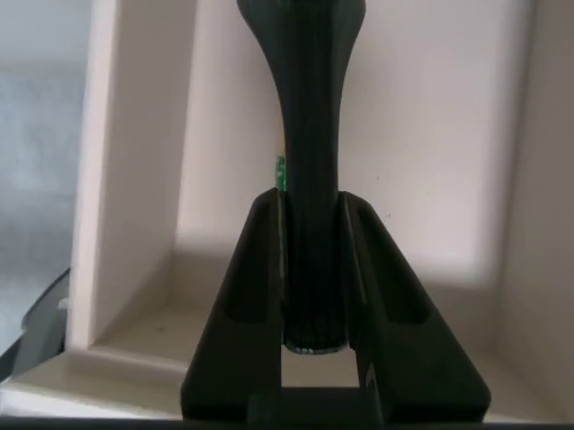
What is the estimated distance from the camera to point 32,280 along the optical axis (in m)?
0.90

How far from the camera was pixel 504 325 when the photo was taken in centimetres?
34.4

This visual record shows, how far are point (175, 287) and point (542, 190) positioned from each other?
34.8 centimetres

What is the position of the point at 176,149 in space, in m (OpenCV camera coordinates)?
(-0.111, -0.065, 0.386)

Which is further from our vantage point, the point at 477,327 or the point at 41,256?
the point at 41,256

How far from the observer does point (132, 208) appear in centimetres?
31.3

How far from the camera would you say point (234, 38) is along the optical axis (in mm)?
396

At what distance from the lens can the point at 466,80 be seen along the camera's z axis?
14.51 inches

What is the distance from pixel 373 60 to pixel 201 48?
17.3 cm

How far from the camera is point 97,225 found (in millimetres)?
268

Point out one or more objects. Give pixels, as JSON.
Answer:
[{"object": "utensil", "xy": [301, 97]}]

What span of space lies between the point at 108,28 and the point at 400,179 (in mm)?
274

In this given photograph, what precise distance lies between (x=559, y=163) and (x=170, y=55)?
327 mm

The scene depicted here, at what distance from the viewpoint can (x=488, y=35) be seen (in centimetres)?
36.5

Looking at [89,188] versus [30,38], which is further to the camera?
[30,38]

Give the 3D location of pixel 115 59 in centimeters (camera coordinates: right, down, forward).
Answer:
(-11.8, -10.7, 26.4)

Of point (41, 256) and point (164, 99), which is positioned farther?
point (41, 256)

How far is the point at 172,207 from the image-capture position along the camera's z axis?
0.39 m
